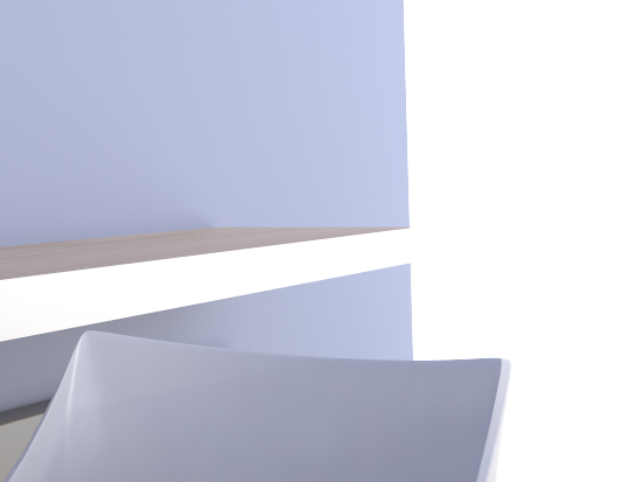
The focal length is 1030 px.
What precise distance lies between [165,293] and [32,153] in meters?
0.55

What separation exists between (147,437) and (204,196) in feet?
3.68

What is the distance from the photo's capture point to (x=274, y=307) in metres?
2.28

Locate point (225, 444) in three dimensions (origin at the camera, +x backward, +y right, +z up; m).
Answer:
(-0.96, -0.09, -0.19)

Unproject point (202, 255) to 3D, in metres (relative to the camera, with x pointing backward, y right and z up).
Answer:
(-1.32, -0.15, -0.02)

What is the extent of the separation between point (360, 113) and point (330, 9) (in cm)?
28

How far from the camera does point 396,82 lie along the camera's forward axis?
278 cm

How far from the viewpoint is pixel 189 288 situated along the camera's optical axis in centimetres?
130

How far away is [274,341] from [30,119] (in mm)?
824

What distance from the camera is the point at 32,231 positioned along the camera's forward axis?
5.52 feet

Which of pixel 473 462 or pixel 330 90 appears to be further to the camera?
pixel 330 90

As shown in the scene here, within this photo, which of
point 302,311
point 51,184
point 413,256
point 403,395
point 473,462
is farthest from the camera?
point 302,311

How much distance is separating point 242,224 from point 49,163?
0.55 metres

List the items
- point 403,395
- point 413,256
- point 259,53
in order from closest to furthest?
point 403,395, point 413,256, point 259,53

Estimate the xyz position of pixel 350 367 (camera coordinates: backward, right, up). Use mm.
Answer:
(-913, 26, -111)

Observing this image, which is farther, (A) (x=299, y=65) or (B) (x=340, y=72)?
(B) (x=340, y=72)

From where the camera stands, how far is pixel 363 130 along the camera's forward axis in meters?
2.62

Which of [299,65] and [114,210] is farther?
[299,65]

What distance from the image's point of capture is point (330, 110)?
248cm

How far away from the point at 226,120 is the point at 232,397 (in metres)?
1.23

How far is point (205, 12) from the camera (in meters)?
2.07

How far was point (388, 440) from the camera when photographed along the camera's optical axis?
872 millimetres

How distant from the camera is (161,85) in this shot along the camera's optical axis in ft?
6.41
